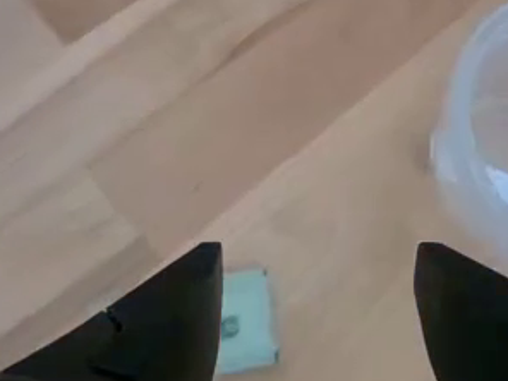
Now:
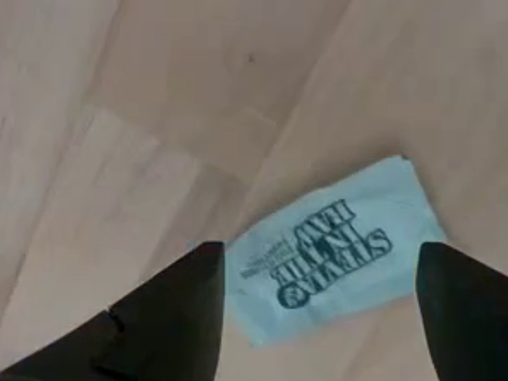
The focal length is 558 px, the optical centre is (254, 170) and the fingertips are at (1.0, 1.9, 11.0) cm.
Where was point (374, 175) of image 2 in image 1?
[243, 278]
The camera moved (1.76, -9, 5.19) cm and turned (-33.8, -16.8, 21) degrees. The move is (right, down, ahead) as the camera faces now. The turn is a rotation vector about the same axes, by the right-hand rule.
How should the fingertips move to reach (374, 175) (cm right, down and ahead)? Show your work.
In image 1: (243, 278)
Lens distortion: small
Without the rotation = (243, 278) rotated by (33.8, 16.8, -21) degrees = (395, -100)
Shift in y = -100 - 175 = -275 px
Pixels from centre = -100 - 170 = -270 px
Depth = (focal length * move down - pixels from centre * move ahead) / shift = (558 * (-9) - (-270) * 5.19) / (-275) = (-5022 - (-1401.3)) / (-275) = -3620.7 / (-275) = 13.2 cm
Right of the camera = (x - centre x) * depth / focal length = (374 - 254) * 13.2 / 558 = 2.8 cm
Down from the camera = (y - centre y) * depth / focal length = (175 - 170) * 13.2 / 558 = 0.1 cm
From the fingertips = (right, down, depth) - fingertips = (2.8, 0.1, 13.2) - (1.0, 1.9, 11.0) = (1.8, -1.8, 2.2) cm
Is that point where the fingertips would close? no
